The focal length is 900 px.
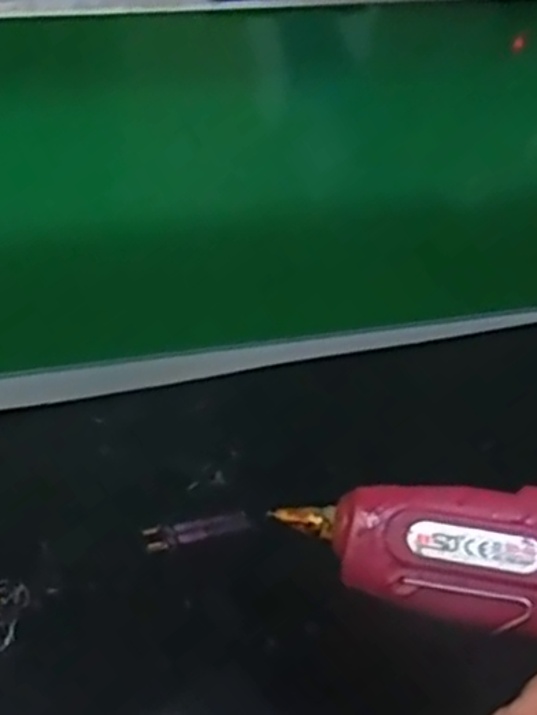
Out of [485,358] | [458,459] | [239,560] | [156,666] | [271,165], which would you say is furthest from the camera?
[271,165]

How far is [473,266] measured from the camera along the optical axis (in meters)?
1.23

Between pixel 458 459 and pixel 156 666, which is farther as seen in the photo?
pixel 458 459

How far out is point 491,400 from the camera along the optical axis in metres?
0.48

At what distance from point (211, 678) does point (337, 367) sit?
0.18m

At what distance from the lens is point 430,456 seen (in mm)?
449

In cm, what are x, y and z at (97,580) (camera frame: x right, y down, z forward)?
(-7.1, 9.2, 36.3)

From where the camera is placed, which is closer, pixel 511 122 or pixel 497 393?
pixel 497 393

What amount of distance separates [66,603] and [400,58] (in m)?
0.78

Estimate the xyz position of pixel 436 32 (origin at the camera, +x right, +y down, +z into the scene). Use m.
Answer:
(0.166, -0.328, 0.956)

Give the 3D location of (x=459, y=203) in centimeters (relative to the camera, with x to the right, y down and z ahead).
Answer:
(23.3, -18.9, 116.2)

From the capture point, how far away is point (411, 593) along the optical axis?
0.30 m

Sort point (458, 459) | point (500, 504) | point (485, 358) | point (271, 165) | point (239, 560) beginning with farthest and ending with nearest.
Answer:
point (271, 165) > point (485, 358) > point (458, 459) > point (239, 560) > point (500, 504)

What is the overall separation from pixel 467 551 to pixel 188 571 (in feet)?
0.42

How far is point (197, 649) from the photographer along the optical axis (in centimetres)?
35.1

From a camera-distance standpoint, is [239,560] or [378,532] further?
[239,560]

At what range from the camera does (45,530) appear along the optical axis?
0.38 m

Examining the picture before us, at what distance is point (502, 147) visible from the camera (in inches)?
43.85

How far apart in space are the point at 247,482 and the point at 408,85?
724mm

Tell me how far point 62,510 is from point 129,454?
4.5cm

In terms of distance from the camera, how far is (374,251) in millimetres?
1175

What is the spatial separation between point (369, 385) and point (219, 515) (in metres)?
0.11

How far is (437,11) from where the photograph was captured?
3.049 ft
